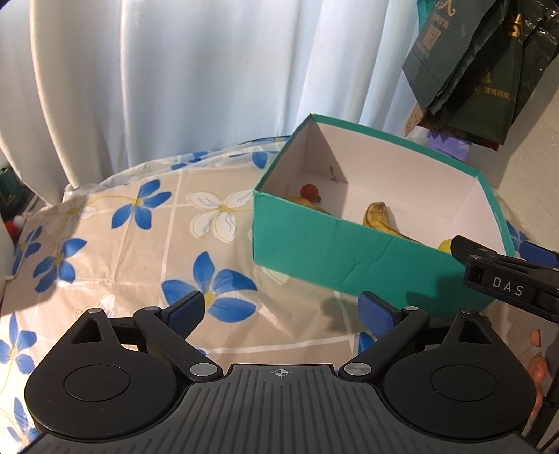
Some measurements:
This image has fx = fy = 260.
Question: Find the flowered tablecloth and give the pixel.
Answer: (x=139, y=244)

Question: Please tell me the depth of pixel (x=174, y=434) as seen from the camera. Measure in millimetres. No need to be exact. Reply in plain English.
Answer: Relative to the camera, pixel (x=174, y=434) sits at a depth of 37 mm.

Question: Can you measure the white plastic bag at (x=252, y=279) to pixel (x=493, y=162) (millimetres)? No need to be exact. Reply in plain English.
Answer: There isn't a white plastic bag in this view.

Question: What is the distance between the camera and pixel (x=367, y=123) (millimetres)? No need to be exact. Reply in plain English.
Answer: The distance between the lens and pixel (x=367, y=123) is 572 mm.

